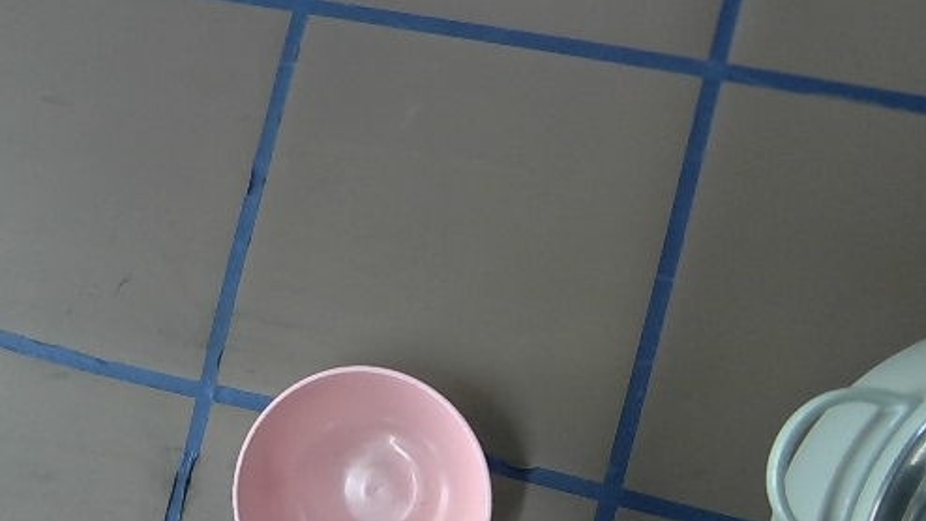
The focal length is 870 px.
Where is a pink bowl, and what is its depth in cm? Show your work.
Location: (364, 480)
Opposite edges: (233, 497), (490, 497)
Size in pixels = 490 − 233 = 257 px
Physical size ≈ 13.4 cm
Distance from the camera = focal length × physical size ÷ size in pixels = 870 × 13.4 ÷ 257 = 45.4 cm
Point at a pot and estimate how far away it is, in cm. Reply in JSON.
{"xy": [855, 471], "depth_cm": 34.5}
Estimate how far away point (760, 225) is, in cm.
46.3
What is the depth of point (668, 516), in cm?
46.5
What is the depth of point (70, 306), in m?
0.544
